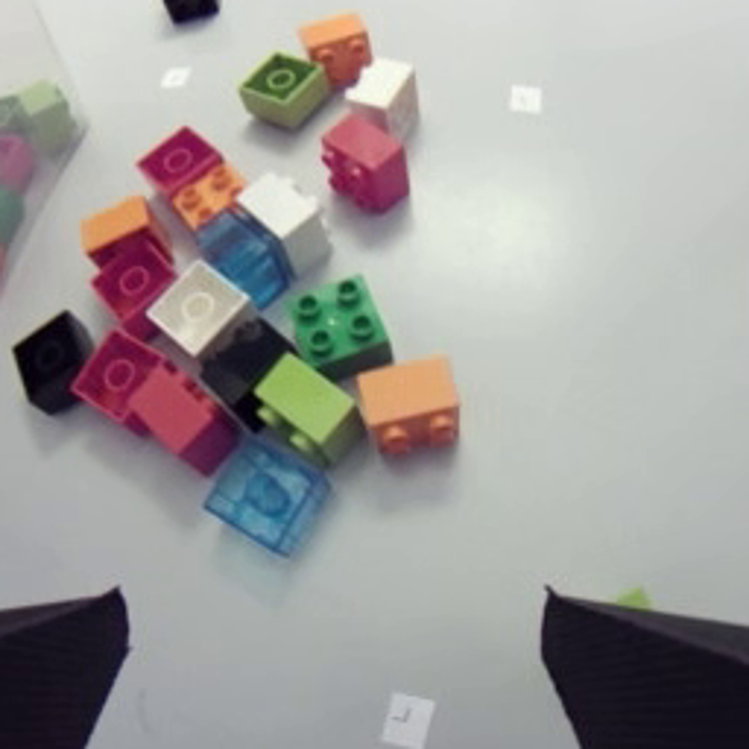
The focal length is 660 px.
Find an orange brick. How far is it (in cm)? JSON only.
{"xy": [408, 390], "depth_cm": 21.9}
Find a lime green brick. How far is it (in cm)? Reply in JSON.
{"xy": [305, 405], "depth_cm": 22.5}
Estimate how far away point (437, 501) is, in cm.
23.8
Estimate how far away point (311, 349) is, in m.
0.242
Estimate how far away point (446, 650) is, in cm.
22.2
